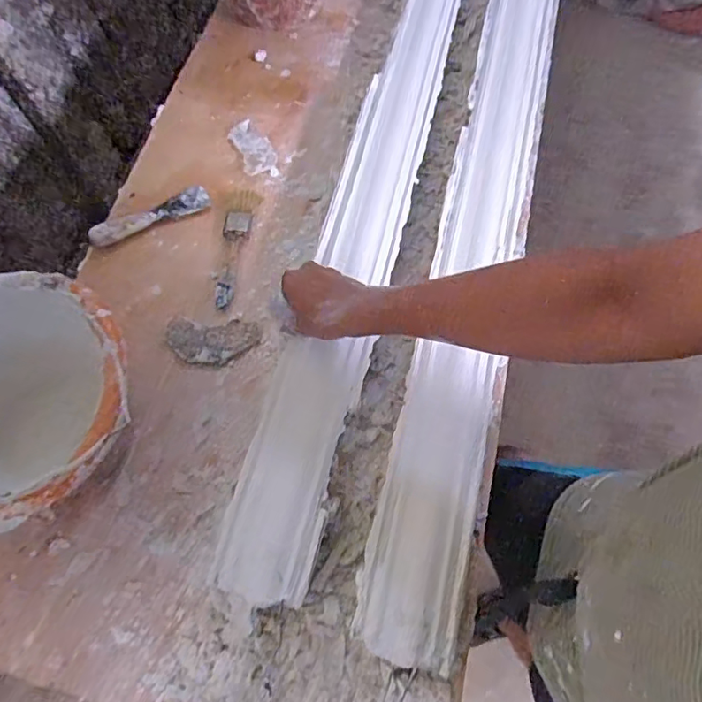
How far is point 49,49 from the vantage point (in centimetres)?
115.6

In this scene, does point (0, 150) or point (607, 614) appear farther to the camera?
point (0, 150)

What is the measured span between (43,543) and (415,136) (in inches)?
28.33

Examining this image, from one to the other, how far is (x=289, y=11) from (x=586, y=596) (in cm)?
96.5

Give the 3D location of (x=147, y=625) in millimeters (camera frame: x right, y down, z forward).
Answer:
(-216, 291, 570)

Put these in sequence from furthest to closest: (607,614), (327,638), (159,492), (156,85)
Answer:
(156,85)
(159,492)
(327,638)
(607,614)

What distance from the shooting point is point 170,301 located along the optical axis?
721mm

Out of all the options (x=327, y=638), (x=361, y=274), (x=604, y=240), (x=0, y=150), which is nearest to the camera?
(x=327, y=638)

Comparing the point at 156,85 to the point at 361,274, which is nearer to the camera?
the point at 361,274

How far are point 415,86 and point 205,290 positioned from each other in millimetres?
457

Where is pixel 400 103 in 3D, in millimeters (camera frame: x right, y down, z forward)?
(75, -377, 818)

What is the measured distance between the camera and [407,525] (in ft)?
1.876

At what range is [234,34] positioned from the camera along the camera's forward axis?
0.951 metres

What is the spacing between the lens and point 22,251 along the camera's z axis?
3.905 feet

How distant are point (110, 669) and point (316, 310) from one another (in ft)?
1.398

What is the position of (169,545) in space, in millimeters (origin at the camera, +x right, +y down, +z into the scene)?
(-203, 216, 600)

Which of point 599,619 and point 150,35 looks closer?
point 599,619

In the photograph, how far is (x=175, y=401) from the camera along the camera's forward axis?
67.7 centimetres

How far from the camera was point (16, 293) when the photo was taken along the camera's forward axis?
0.586m

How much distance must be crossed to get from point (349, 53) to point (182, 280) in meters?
0.506

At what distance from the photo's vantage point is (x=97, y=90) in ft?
4.297

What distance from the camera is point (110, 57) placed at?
1.362m

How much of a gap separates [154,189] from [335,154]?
0.280m
